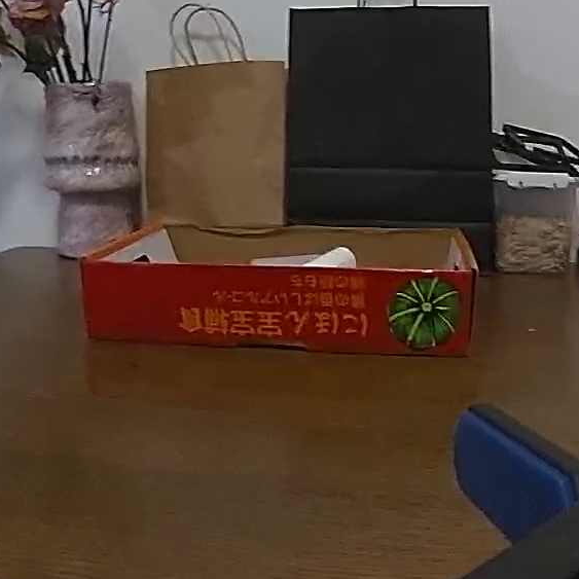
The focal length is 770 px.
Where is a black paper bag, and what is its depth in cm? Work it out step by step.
Location: (388, 87)
Edge pixels: (288, 95), (491, 100)
Span in pixels = √((491 - 288)² + (100 - 95)²) = 203 px
Actual span ≈ 24.7 cm
Depth = focal length × actual span / span in pixels = 770 × 24.7 / 203 = 93.7 cm
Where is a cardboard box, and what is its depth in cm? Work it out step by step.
Location: (170, 283)
Edge pixels: (82, 285), (474, 293)
Span in pixels = √((474 - 82)² + (293 - 285)²) = 392 px
Actual span ≈ 32.1 cm
Depth = focal length × actual span / span in pixels = 770 × 32.1 / 392 = 63.1 cm
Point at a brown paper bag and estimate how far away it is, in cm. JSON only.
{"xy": [216, 120], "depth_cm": 100.8}
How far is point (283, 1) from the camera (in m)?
1.02
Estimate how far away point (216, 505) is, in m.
0.36
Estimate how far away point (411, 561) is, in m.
0.30
